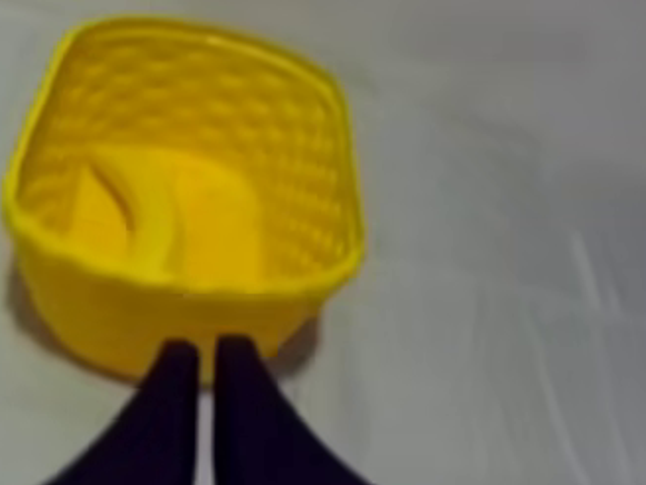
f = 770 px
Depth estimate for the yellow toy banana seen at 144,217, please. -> 481 millimetres
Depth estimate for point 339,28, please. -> 636 millimetres
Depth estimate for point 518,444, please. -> 464 millimetres
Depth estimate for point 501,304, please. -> 543 millimetres
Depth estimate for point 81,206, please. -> 471 millimetres
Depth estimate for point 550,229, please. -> 625 millimetres
